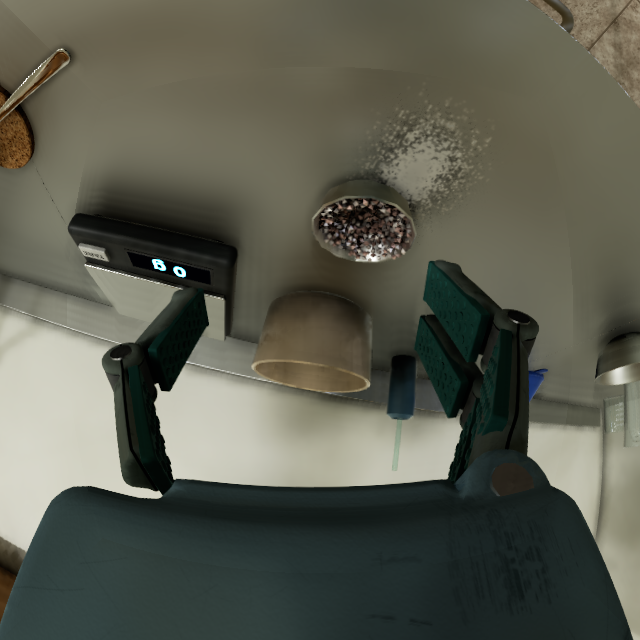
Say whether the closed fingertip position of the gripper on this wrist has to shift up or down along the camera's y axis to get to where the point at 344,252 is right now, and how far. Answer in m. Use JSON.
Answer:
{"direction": "up", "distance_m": 0.046}

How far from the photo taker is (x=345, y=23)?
3.84 inches

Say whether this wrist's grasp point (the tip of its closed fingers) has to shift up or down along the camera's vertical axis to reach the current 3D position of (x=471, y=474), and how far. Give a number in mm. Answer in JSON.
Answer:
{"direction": "down", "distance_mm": 25}

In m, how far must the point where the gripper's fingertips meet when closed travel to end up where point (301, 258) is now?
0.16

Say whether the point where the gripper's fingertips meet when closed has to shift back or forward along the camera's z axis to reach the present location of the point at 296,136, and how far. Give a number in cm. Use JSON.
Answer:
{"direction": "forward", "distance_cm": 3.2}

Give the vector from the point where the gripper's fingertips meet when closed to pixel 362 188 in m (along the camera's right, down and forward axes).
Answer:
(0.026, -0.072, 0.038)

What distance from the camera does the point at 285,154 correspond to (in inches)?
6.93

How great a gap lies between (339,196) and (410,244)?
5.7 cm

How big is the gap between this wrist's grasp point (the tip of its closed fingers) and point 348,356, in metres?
0.18

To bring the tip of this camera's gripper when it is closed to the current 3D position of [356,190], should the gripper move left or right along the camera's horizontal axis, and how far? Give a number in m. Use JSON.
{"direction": "right", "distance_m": 0.023}

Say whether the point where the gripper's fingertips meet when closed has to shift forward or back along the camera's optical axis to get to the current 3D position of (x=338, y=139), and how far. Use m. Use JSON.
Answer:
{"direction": "forward", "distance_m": 0.031}

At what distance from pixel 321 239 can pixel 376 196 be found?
0.06 meters

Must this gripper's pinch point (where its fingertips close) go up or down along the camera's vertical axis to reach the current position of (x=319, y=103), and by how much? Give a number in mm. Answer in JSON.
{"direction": "up", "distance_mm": 110}

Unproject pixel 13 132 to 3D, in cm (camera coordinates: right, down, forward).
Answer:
(-23.5, -14.4, 13.5)

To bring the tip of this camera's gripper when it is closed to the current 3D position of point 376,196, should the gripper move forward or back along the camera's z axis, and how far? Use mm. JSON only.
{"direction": "forward", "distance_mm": 34}

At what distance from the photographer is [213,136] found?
16.6 centimetres

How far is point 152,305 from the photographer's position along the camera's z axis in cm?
33.9

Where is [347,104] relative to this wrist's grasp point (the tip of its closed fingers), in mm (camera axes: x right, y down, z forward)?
(17, -109, 9)

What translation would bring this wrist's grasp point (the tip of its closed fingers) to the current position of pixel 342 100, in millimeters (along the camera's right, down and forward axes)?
(14, -110, 7)
